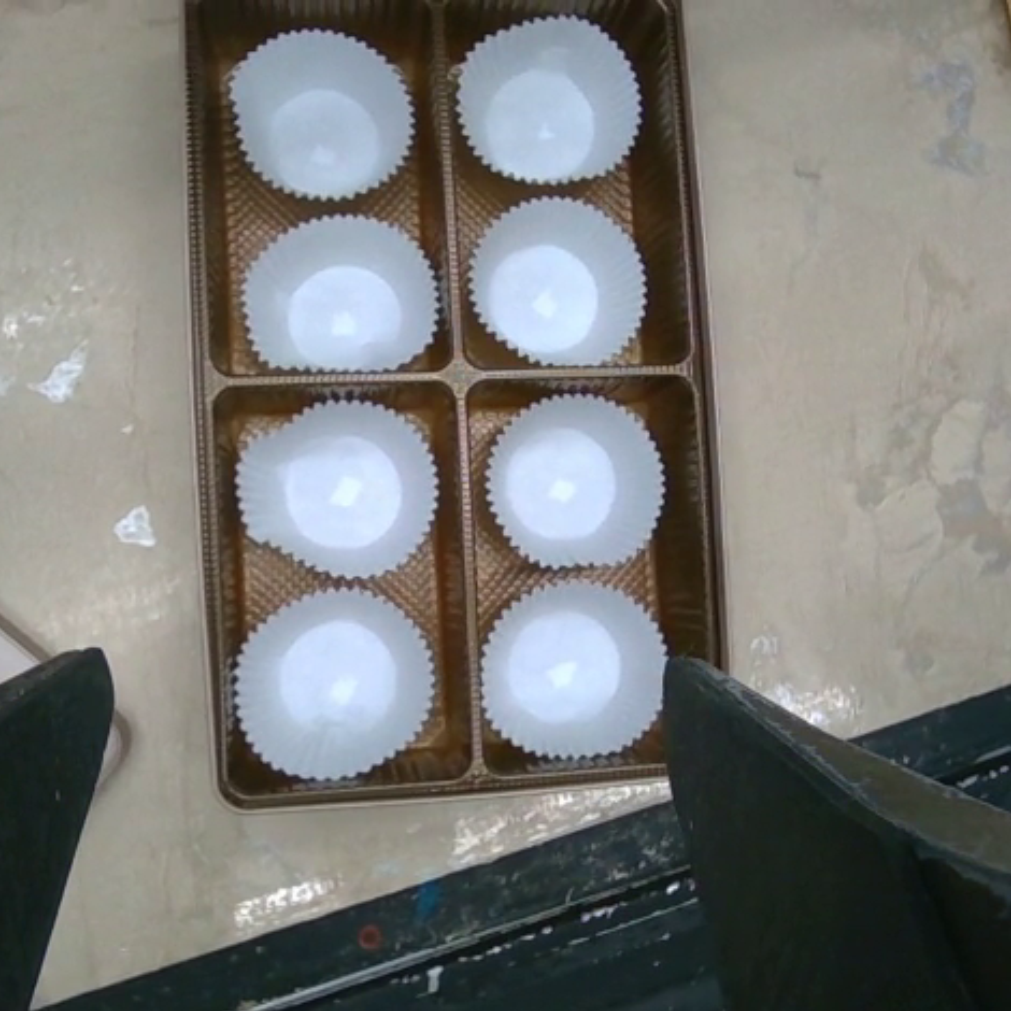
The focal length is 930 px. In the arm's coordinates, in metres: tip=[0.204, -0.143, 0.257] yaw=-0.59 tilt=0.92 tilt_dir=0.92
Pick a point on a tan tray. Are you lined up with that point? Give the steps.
Tan tray: pixel (465, 386)
Going straight down, the gripper lands at: (358, 626)
Offset right in the image ≈ 0.039 m
Offset up in the image ≈ 0.092 m
Image right, in the arm's axes = (cos(yaw), sin(yaw)) = (cos(-0.59), sin(-0.59)) = (0.831, -0.556)
Image up, in the arm's axes = (-sin(yaw), cos(yaw)) = (0.556, 0.831)
Move = offset right · image right + offset up · image up = 0.039 · (0.831, -0.556) + 0.092 · (0.556, 0.831) = (0.084, 0.055) m
Target = tip + move = (0.204, -0.143) + (0.084, 0.055) = (0.288, -0.088) m
Length of the move = √(0.084² + 0.055²) = 0.100 m
Lined up (within 0.02 m)? 0.100 ≥ 0.02, so no
